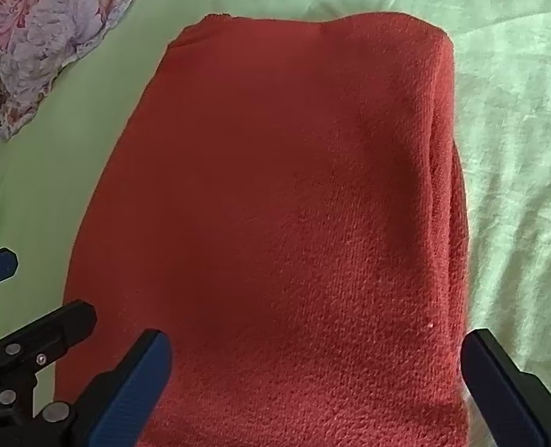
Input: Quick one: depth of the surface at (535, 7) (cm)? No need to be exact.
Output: 20 cm.
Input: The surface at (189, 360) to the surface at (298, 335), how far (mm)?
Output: 55 mm.
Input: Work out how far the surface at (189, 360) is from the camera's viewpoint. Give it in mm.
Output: 168 mm.
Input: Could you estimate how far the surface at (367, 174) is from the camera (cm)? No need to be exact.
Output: 17 cm.
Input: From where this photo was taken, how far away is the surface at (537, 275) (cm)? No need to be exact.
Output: 15 cm.
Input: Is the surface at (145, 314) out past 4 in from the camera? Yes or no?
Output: Yes.
